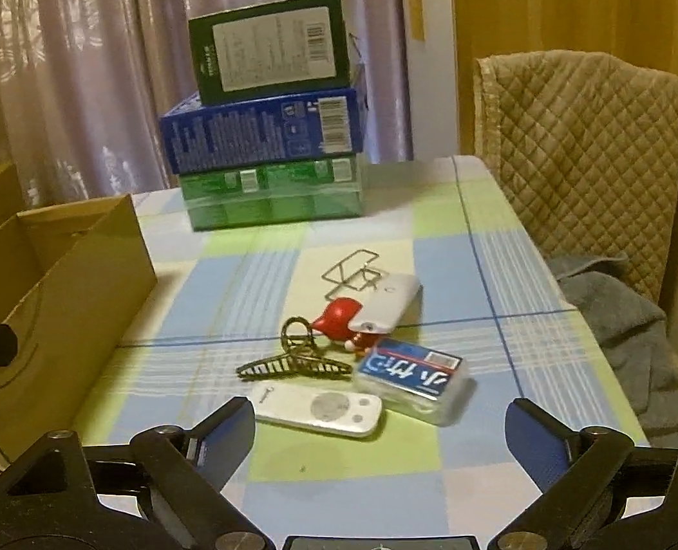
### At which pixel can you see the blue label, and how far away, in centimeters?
[414, 377], 37.4 centimetres

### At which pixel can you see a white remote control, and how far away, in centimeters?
[318, 410], 38.2 centimetres

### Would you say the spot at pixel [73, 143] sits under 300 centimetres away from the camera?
Yes.

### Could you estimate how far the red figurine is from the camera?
From the viewpoint of this photo, the red figurine is 44.6 centimetres away.

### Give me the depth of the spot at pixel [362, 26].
The z-distance from the camera to the spot at pixel [362, 26] is 148.2 centimetres.

